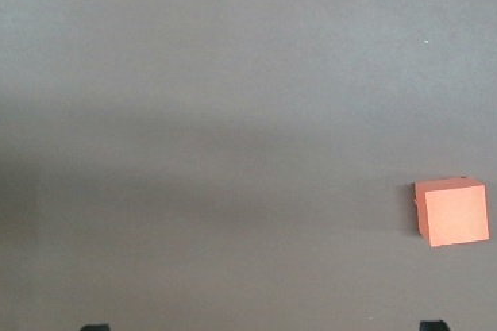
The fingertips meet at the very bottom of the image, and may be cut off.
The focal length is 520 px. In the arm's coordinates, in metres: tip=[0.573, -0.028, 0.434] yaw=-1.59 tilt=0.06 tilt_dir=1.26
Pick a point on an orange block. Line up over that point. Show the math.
Orange block: at (453, 204)
Where the gripper would land: (311, 153)
Error right in the picture ≈ 0.146 m
Error up in the picture ≈ -0.045 m
Picture right, in the arm's axes = (cos(yaw), sin(yaw)) = (cos(-1.59), sin(-1.59)) = (-0.019, -1.000)
Picture up, in the arm's axes = (-sin(yaw), cos(yaw)) = (1.000, -0.019)
Move = error right × picture right + error up × picture up = 0.146 × (-0.019, -1.000) + (-0.045) × (1.000, -0.019) = (-0.048, -0.145) m
Goal = tip + move = (0.573, -0.028) + (-0.048, -0.145) = (0.525, -0.173) m
Distance to move = √((-0.048)² + (-0.145)²) = 0.153 m
Lined up already (within 0.02 m)? 0.153 ≥ 0.02, so no
